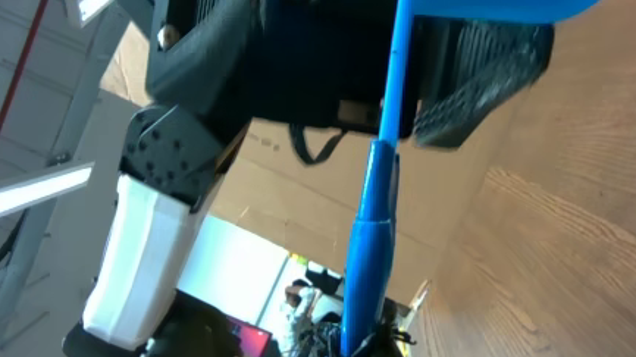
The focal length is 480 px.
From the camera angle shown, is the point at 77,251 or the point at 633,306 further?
the point at 77,251

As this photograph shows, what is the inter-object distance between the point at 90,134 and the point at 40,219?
0.80m

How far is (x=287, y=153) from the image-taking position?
3.454 ft

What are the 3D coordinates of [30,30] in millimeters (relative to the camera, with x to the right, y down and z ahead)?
(-2006, -1044, 3517)

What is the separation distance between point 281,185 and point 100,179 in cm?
330.2

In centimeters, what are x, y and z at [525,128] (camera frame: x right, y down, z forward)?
(39.8, -9.6, 87.8)

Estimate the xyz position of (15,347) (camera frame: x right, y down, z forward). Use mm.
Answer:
(-2490, 1400, 4186)

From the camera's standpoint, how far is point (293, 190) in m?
1.06

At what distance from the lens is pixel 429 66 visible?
179 millimetres

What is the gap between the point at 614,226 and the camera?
50.8 cm

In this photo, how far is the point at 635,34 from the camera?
2.105ft

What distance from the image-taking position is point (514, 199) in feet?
2.61

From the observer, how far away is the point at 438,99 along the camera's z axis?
172mm

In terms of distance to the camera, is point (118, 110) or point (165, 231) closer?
point (165, 231)

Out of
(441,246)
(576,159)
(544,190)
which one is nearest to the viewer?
(576,159)

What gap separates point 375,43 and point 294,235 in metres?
0.90

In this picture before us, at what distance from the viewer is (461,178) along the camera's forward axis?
101.8 centimetres

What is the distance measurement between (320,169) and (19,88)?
3378 millimetres

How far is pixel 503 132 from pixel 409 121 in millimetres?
876

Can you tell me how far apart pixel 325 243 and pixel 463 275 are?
1.086 ft

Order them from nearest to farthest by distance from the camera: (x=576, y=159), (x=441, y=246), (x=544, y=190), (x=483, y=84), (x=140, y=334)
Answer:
(x=483, y=84)
(x=140, y=334)
(x=576, y=159)
(x=544, y=190)
(x=441, y=246)

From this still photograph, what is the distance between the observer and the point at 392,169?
8.7 cm

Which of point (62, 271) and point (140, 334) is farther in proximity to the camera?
point (62, 271)
